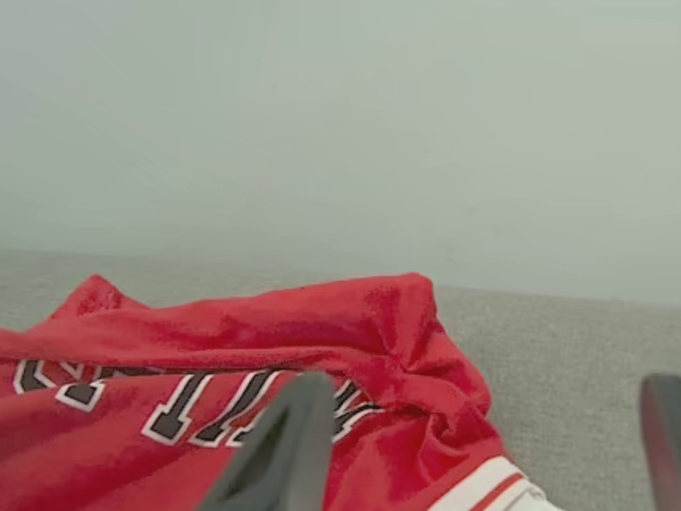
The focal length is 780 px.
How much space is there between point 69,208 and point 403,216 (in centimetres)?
29.6

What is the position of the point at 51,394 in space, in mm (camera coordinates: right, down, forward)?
(-101, 50, 291)

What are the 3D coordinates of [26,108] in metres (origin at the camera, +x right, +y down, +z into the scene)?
(-0.245, -0.114, 0.683)

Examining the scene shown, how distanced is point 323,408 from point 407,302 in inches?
8.54

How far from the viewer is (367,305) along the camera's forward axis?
1.056 ft

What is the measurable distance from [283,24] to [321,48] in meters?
0.030

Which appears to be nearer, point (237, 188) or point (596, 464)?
point (596, 464)

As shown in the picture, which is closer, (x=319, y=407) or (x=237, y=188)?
(x=319, y=407)

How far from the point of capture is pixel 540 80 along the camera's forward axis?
52.4 centimetres

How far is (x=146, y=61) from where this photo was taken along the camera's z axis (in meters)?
0.625

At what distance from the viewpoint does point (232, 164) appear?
25.12 inches

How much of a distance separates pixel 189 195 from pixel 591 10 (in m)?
0.343

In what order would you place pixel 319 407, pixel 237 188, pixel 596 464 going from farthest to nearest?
pixel 237 188, pixel 596 464, pixel 319 407

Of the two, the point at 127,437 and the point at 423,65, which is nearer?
the point at 127,437

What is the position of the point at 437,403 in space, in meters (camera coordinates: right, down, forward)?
(0.036, 0.055, 0.286)

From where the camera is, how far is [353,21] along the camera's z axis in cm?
55.5

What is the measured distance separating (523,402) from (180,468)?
0.459ft

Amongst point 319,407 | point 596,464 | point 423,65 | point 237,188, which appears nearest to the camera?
point 319,407

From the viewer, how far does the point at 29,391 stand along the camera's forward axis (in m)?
0.295

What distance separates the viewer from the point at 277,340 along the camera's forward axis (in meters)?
0.328

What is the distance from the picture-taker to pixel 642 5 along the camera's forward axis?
482 mm

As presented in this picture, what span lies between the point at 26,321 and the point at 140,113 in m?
0.258

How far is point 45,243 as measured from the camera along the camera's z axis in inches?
29.20
